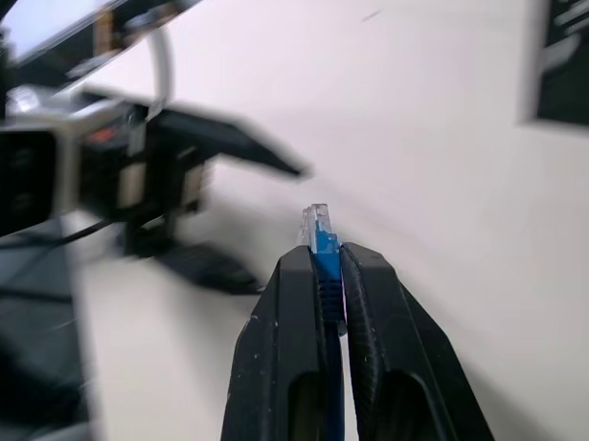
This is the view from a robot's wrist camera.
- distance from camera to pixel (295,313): 67 millimetres
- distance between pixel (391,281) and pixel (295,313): 21 millimetres
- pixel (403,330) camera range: 65 millimetres
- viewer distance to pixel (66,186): 166 millimetres
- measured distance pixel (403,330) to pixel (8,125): 157 millimetres
